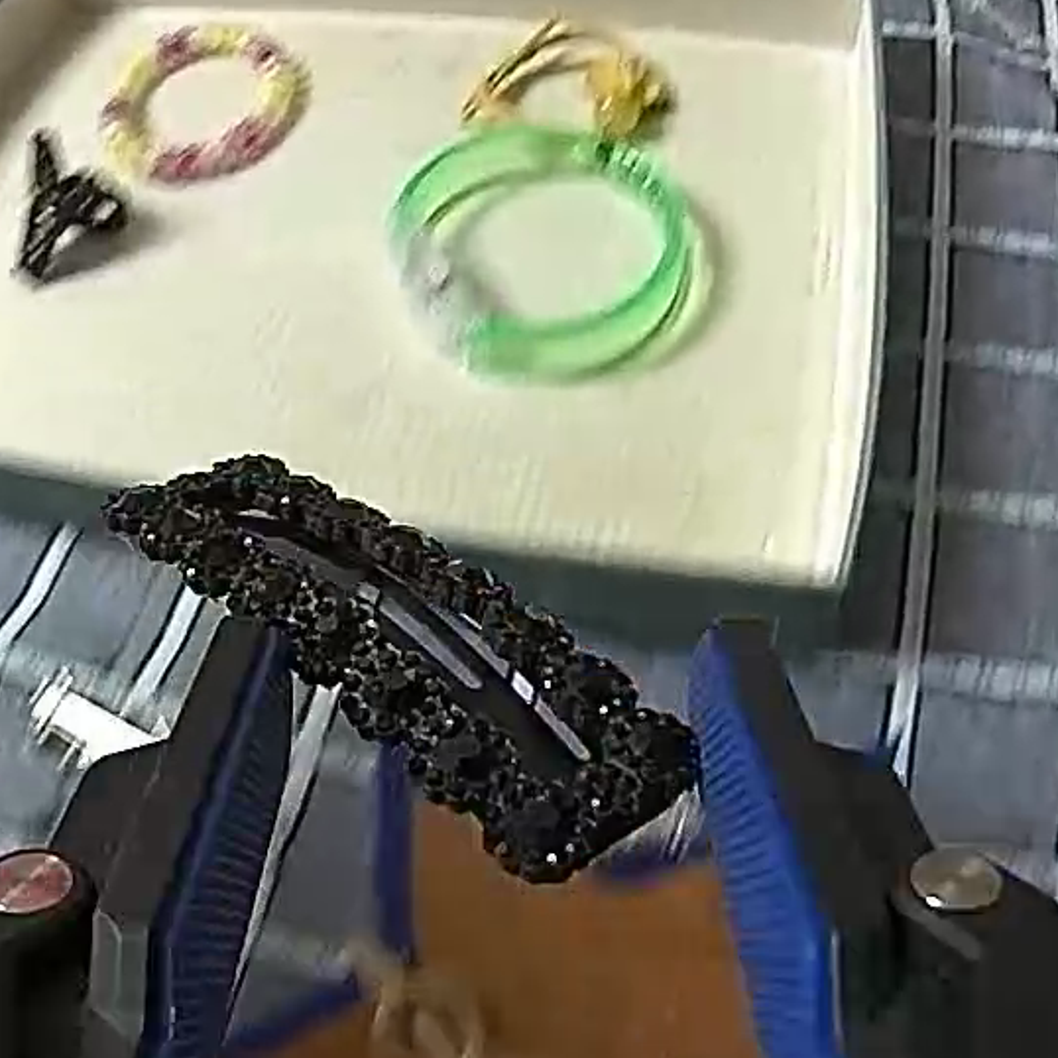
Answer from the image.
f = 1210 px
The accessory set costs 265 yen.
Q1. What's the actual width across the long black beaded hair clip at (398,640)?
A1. roughly 2.1 cm

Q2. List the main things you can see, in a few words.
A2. Gripper jaws, hair clips, hair ties, green ring, light tray, checked cloth

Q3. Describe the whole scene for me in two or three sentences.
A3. A gripper with black and blue jaws is in the foreground, with a sparkly black hair clip between them. Beyond it is a cream tray with a green ring, a pink and yellow ring, a yellow band and a small dark clip. Everything is set on a dark checked cloth, with an orange-brown item with blue edges below.

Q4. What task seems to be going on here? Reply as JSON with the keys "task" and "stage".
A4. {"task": "moving hair accessories with a gripper", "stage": "a hair clip is at the gripper, near a light tray"}

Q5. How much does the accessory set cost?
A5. 265 yen

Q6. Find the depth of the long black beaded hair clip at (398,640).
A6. It's 12.7 cm away.

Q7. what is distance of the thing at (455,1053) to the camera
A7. 19.6 cm, roughly.

